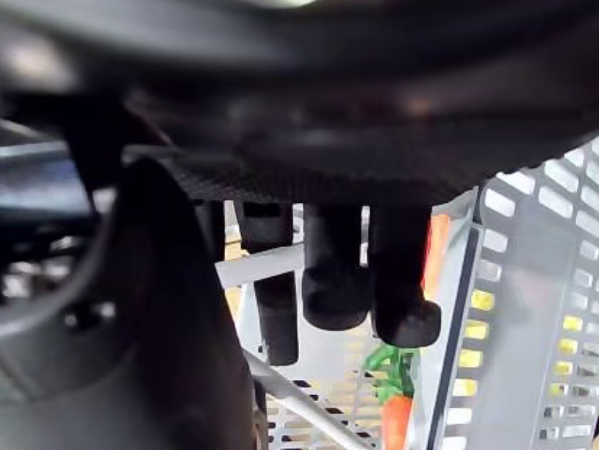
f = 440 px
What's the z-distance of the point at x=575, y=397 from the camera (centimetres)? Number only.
22.7

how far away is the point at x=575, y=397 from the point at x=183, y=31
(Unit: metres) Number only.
0.270

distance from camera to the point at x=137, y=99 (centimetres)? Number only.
5.6

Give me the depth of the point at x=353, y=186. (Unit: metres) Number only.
0.070

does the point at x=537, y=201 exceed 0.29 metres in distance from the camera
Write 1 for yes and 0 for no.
0

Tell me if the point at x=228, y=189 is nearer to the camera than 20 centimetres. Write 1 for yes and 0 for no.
1

